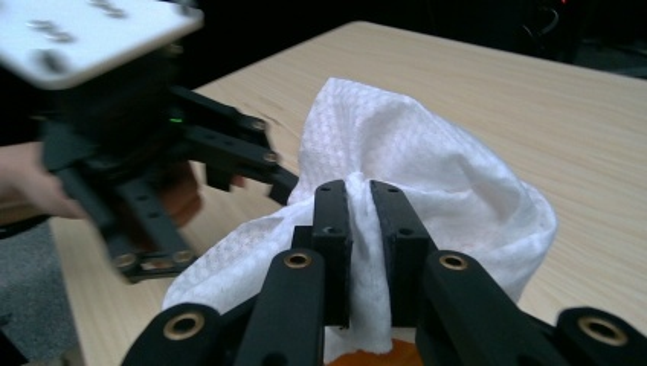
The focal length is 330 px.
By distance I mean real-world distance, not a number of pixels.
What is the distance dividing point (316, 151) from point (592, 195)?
0.862 ft

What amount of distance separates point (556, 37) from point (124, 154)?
1.756 metres

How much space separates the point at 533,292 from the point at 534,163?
0.139m

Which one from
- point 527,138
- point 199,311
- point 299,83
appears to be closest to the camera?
point 199,311

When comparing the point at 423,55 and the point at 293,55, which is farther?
the point at 293,55

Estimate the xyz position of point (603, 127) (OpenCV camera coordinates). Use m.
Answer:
(0.285, -0.058, 0.333)

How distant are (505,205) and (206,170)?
0.530ft

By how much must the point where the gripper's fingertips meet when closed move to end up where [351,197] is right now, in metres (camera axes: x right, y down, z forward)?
(0.000, -0.004, -0.009)

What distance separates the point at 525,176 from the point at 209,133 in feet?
0.894

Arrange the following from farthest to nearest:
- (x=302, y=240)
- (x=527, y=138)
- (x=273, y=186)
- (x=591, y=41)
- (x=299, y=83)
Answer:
(x=591, y=41), (x=299, y=83), (x=527, y=138), (x=273, y=186), (x=302, y=240)

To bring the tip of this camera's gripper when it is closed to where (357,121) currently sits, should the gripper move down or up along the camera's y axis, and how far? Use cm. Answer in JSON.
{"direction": "up", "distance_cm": 3.4}

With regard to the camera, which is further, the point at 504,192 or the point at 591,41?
the point at 591,41

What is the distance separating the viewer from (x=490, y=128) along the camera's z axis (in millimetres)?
355

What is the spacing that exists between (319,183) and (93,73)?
0.093 metres

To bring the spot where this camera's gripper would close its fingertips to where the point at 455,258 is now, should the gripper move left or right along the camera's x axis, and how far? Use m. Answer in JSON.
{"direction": "right", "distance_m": 0.019}

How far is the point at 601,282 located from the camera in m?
0.218

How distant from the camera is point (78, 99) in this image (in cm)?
12.9

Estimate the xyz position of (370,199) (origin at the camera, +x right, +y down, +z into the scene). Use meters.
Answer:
(0.014, 0.005, 0.100)

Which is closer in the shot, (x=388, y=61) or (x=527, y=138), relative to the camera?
(x=527, y=138)

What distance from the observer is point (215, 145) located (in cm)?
17.0

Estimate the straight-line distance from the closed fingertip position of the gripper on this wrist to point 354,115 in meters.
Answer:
0.044

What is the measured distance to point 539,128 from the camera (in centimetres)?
34.4

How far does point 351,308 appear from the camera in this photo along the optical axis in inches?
3.23

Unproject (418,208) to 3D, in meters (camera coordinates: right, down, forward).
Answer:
(0.033, 0.008, 0.112)

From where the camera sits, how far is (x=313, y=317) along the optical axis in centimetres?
5.3

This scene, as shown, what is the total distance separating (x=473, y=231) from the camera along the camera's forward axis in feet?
0.366

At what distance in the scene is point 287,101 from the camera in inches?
18.05
